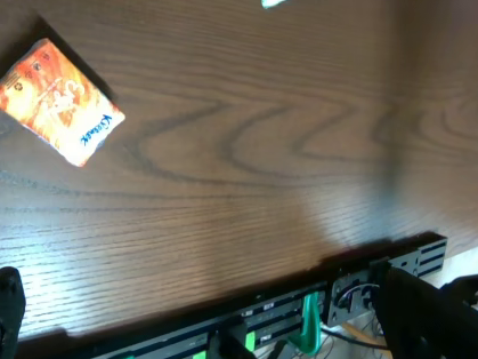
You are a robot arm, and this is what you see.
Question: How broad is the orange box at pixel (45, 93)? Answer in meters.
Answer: 0.048 meters

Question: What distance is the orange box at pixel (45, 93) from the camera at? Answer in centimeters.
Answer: 23.3 centimeters

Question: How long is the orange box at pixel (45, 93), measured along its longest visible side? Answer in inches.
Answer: 2.9 inches

